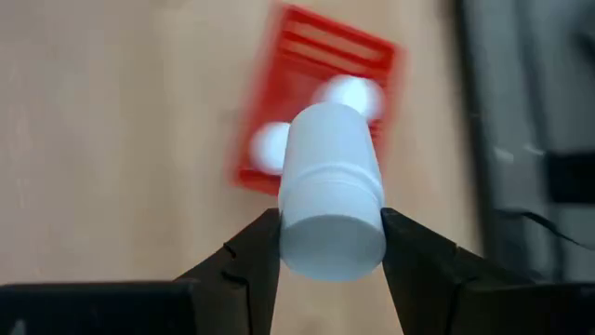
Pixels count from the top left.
The physical width of the small white cylinder at x=331, y=194 comes out to 0.036 m.
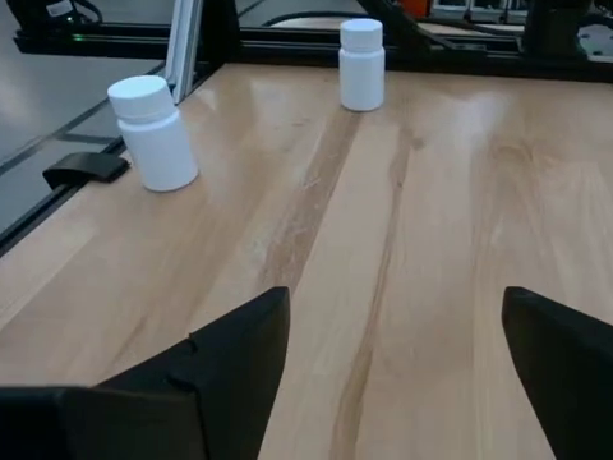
The physical width of the bottle at x=150, y=120 comes out to 0.040 m.
